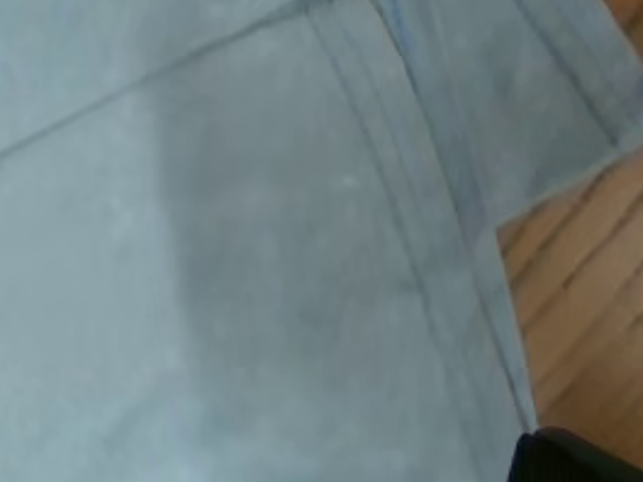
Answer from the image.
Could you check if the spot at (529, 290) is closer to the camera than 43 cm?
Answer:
yes
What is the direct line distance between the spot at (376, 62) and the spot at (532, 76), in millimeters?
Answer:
38 mm
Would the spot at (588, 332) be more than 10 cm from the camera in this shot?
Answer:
yes
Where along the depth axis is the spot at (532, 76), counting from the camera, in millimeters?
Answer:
214 mm
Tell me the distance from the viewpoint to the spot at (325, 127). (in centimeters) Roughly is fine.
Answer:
22 cm
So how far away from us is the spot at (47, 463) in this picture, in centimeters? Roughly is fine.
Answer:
26 cm
